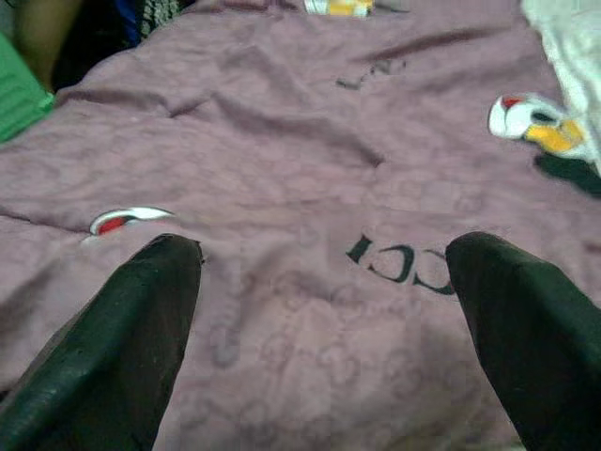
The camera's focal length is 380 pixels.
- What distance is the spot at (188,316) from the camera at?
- about 94 mm
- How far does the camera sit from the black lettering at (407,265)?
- about 165 mm
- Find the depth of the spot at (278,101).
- about 334 mm
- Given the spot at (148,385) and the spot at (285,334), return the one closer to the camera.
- the spot at (148,385)
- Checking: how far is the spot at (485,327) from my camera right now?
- about 85 mm
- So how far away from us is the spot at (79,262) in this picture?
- about 144 mm
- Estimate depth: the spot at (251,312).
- about 151 mm
